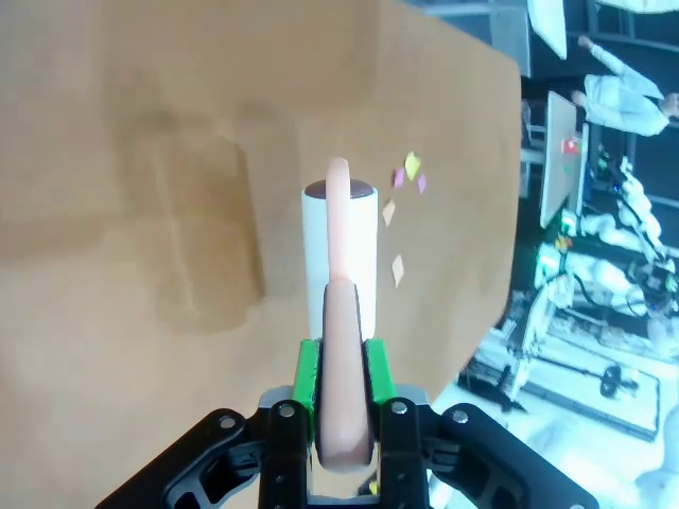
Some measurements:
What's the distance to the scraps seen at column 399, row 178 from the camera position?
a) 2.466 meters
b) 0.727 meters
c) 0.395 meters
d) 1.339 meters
c)
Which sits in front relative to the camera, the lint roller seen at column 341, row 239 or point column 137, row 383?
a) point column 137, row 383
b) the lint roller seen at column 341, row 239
b)
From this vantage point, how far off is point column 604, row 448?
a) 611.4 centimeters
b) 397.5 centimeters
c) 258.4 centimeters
c)
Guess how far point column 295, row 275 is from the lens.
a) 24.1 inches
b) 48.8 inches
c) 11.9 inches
c)
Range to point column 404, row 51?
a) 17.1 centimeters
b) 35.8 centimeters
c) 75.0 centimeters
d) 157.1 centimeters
b)
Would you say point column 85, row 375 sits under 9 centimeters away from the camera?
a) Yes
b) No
b)
